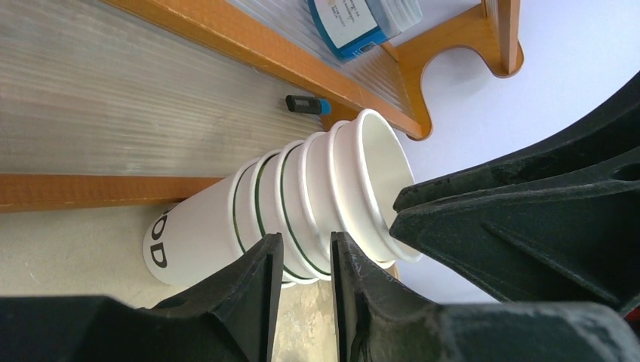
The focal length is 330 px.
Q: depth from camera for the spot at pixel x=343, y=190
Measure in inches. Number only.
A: 6.1
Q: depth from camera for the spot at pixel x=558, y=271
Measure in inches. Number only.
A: 4.6
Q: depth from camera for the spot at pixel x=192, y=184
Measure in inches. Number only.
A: 10.7
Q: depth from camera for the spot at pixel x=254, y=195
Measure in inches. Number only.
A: 7.2
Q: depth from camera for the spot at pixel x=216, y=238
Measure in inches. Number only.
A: 7.6
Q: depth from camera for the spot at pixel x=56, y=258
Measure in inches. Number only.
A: 7.7
